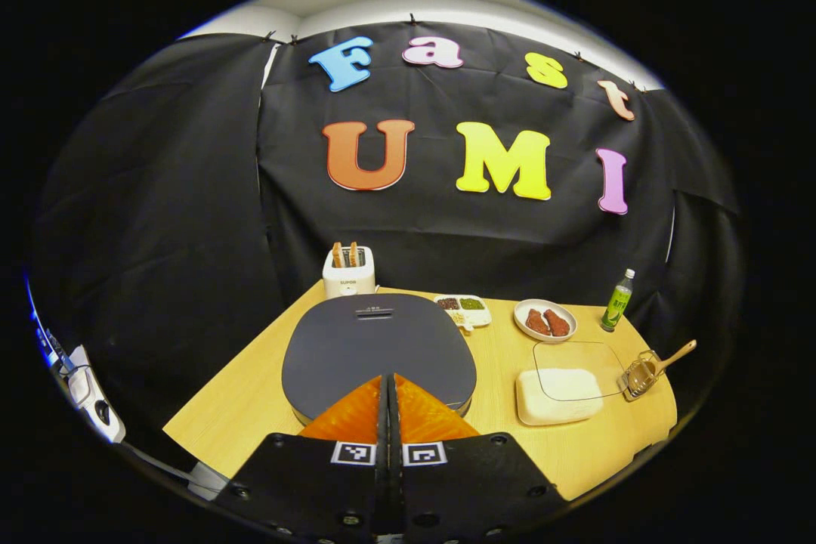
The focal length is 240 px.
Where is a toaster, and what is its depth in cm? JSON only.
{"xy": [348, 273], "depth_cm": 54.4}
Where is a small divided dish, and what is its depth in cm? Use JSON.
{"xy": [464, 308], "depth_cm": 66.9}
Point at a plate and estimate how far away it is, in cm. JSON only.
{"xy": [545, 321], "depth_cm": 59.2}
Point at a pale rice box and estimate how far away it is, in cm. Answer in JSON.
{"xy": [557, 393], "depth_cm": 29.7}
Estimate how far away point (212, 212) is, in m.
0.60
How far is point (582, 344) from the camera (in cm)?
47.9
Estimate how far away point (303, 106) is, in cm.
62.2
